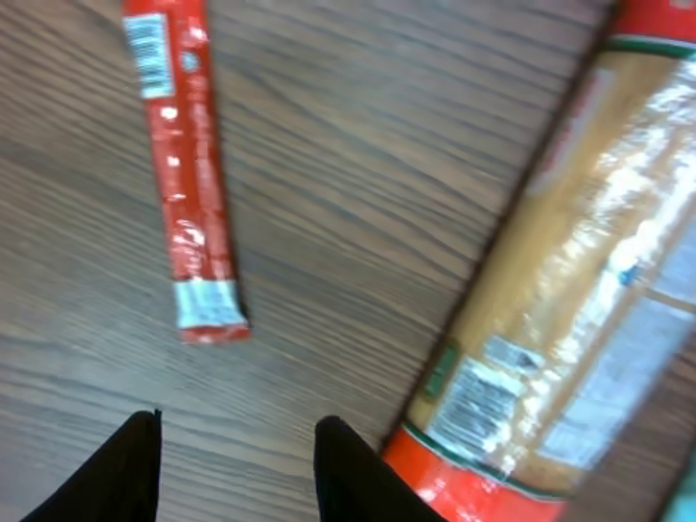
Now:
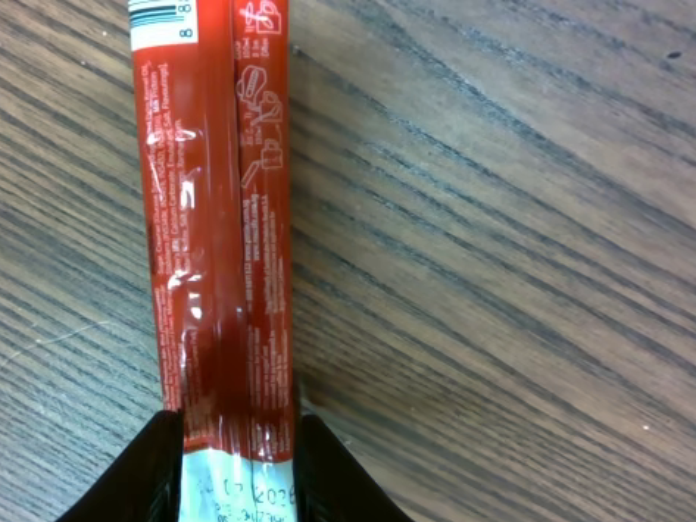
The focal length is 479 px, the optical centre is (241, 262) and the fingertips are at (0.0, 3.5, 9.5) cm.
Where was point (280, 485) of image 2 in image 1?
[229, 292]
